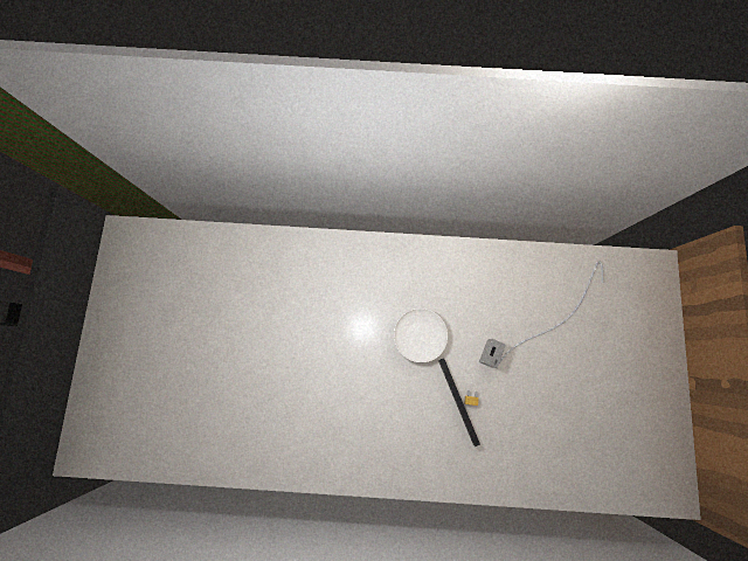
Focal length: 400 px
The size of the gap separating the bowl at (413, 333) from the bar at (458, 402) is 0.6 inches.
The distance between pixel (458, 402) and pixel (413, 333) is 9.0 inches.
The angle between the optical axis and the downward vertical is 11 degrees.
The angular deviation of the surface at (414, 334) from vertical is 90 degrees.
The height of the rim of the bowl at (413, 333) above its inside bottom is 1.4 inches.
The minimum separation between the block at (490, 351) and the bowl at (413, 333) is 4.3 inches.
